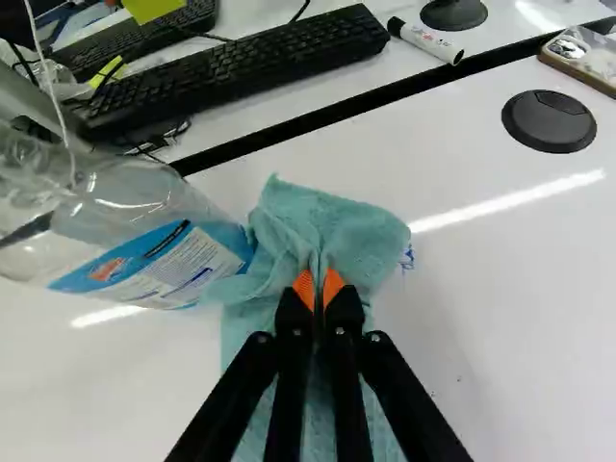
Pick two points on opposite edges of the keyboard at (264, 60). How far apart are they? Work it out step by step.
Actual size ≈ 43.6 cm
Edge pixels: (85, 117), (381, 24)
Size in the image = √((381 - 85)² + (117 - 24)²) = 310 px
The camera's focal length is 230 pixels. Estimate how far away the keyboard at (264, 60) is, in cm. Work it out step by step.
Depth = focal length × actual size / size in the image = 230 × 43.6 / 310 = 32.3 cm
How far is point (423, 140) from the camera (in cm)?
25.6
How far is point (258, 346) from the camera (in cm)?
11.8
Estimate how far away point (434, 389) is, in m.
0.171
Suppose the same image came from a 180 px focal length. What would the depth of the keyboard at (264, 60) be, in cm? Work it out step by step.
Depth = focal length × actual size / size in the image = 180 × 43.6 / 310 = 25.3 cm
